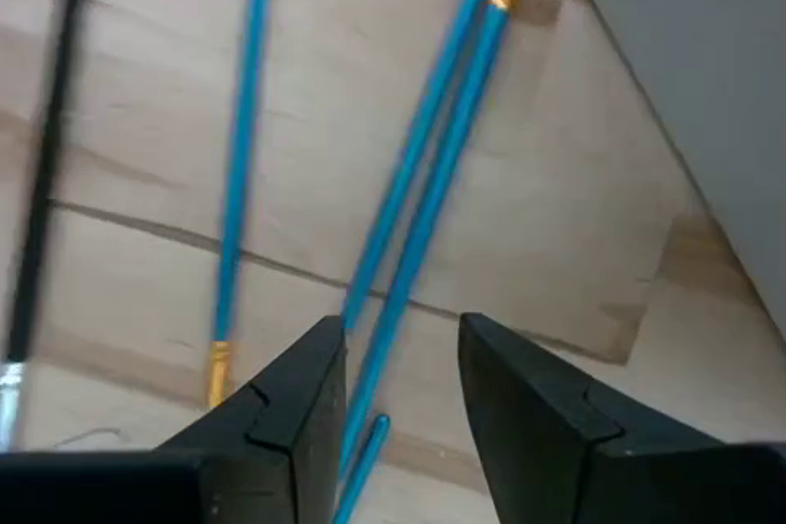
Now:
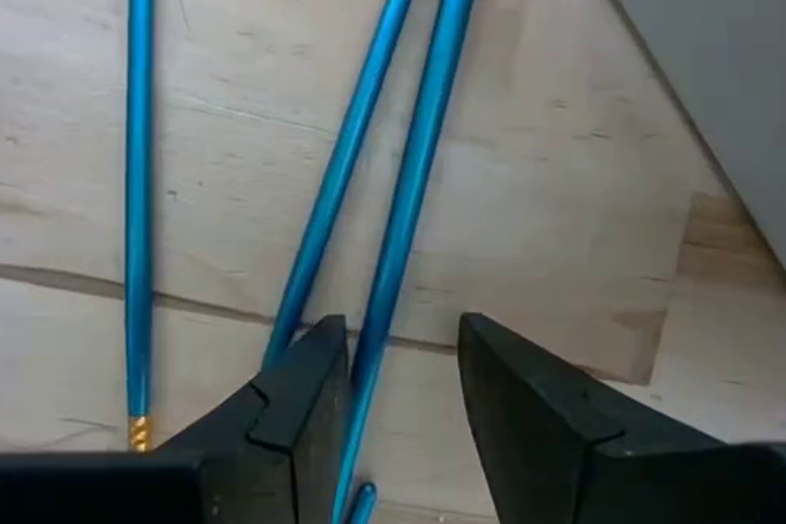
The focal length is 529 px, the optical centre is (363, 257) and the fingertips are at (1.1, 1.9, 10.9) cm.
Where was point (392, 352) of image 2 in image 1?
[413, 314]
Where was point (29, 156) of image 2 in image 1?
[165, 141]
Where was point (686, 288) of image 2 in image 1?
[664, 289]
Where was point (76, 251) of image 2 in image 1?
[189, 214]
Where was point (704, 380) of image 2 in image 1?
[674, 367]
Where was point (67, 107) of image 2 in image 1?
[194, 108]
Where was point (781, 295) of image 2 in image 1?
[746, 301]
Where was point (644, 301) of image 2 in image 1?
[626, 297]
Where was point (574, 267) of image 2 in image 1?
[569, 264]
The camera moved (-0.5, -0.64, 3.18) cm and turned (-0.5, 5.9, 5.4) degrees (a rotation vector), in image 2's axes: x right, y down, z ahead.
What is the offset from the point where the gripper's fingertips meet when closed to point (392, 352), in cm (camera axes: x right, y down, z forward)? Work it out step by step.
Match in image 1: (413, 314)
Lens distortion: small
Corrected for the turn = (413, 314) rotated by (0.5, -5.9, -5.4) degrees = (363, 307)
Disparity in y = 307 − 352 = -45 px
Pixels from centre = 307 − 257 = 50 px
Depth = (focal length × move down − pixels from centre × move ahead) ÷ disparity = (529 × (-0.64) − 50 × 3.18) ÷ (-45) = (-338.56 − 159) ÷ (-45) = -497.56 ÷ (-45) = 11.1 cm
Right of the camera = (x − centre x) × depth ÷ focal length = (392 − 363) × 11.1 ÷ 529 = 0.6 cm
Down from the camera = (y − centre y) × depth ÷ focal length = (352 − 257) × 11.1 ÷ 529 = 2.0 cm
From the fingertips = (right, down, depth) − fingertips = (0.6, 2.0, 11.1) − (1.1, 1.9, 10.9) = (-0.5, 0.1, 0.2) cm
Between the fingers? yes
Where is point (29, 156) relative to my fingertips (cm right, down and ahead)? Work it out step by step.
Match in image 1: (165, 141)
Lens distortion: small
Corrected for the turn = (165, 141) rotated by (0.5, -5.9, -5.4) degrees = (89, 153)
Disparity in x = 89 − 29 = 60 px
Pixels from centre = 89 − 363 = -274 px
Depth = (focal length × move right − pixels from centre × move ahead) ÷ disparity = (529 × (-0.5) − (-274) × 3.18) ÷ 60 = (-264.5 − (-871.32)) ÷ 60 = 606.82 ÷ 60 = 10.1 cm
Right of the camera = (x − centre x) × depth ÷ focal length = (29 − 363) × 10.1 ÷ 529 = -6.4 cm
Down from the camera = (y − centre y) × depth ÷ focal length = (156 − 257) × 10.1 ÷ 529 = -1.9 cm
From the fingertips = (right, down, depth) − fingertips = (-6.4, -1.9, 10.1) − (1.1, 1.9, 10.9) = (-7.5, -3.8, -0.8) cm
Between the fingers? no
